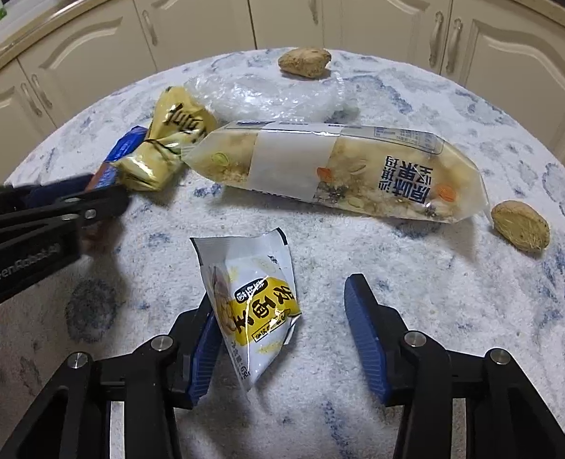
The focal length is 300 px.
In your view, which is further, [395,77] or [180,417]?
[395,77]

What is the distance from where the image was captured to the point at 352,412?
98mm

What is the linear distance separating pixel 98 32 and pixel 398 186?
104.4cm

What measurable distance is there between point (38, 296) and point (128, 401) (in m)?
0.144

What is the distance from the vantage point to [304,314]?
12.3 cm

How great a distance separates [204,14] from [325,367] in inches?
45.34

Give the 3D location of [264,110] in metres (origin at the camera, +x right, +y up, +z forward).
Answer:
(-0.011, 0.071, 0.170)

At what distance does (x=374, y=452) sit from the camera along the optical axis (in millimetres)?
87

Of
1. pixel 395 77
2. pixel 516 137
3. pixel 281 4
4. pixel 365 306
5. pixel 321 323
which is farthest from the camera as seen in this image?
pixel 281 4

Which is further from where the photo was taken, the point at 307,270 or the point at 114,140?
the point at 114,140

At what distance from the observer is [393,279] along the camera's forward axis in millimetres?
126

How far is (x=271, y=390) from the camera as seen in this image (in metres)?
0.107

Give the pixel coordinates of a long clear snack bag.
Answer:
(340, 170)

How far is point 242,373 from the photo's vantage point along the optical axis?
0.100 meters

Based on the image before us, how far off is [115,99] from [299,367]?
299 millimetres

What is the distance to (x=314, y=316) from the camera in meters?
0.122

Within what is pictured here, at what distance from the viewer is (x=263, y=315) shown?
0.106 m

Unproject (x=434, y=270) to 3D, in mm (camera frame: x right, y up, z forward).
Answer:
(70, -20, 125)
